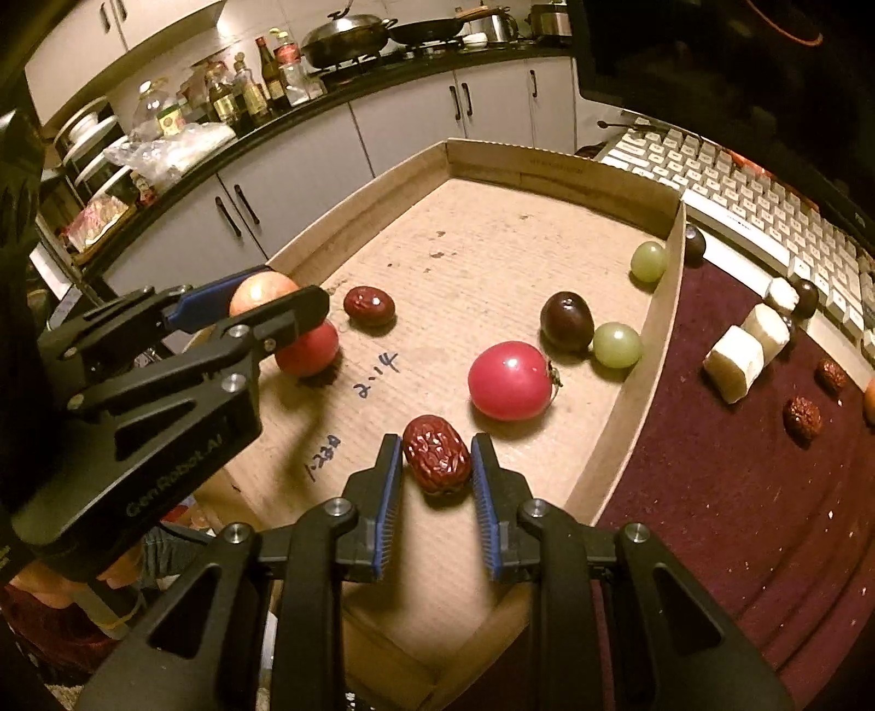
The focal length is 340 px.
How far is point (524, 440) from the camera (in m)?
0.13
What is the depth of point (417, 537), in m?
0.12
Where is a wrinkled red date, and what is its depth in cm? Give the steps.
Pixel: (436, 453)
Edges: (411, 466), (463, 441)
Apparent size = √((463 − 411)² + (466 − 441)²) = 58 px
Physical size ≈ 2.1 cm
Depth = focal length × physical size ÷ apparent size = 340 × 2.1 ÷ 58 = 12.3 cm
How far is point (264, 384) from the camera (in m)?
0.17
